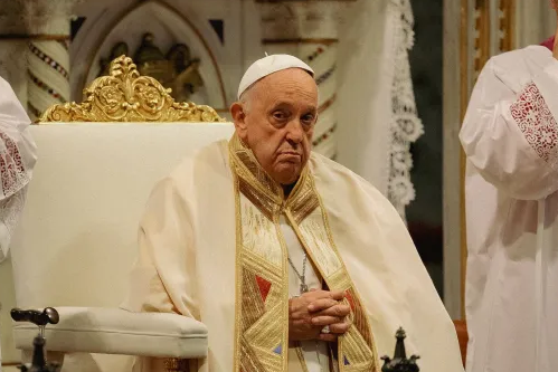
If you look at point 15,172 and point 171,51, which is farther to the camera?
point 171,51

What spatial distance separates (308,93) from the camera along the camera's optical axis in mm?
9735

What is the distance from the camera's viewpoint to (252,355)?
9210 millimetres

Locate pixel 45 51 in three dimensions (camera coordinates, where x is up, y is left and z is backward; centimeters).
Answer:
(63, 109, -1372)

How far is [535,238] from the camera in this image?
33.3 ft

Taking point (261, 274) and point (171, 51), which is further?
point (171, 51)

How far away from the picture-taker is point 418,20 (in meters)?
15.4

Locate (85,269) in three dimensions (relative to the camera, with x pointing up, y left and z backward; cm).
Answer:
(-29, 67, -1024)

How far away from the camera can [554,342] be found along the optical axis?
10052 millimetres

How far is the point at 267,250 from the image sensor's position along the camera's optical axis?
968 centimetres

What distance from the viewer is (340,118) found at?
14.5m

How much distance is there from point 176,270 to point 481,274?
1.58 metres

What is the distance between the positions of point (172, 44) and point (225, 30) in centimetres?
31

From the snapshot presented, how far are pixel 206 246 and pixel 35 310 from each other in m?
0.88

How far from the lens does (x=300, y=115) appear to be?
9.68 metres

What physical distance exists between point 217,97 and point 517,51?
4461 mm

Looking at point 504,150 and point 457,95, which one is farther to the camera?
point 457,95

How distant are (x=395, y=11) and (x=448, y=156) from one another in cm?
177

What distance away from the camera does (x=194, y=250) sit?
9.44m

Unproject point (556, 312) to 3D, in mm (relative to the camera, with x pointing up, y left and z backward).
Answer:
(-432, -949, -10068)

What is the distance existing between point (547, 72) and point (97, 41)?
5.16m
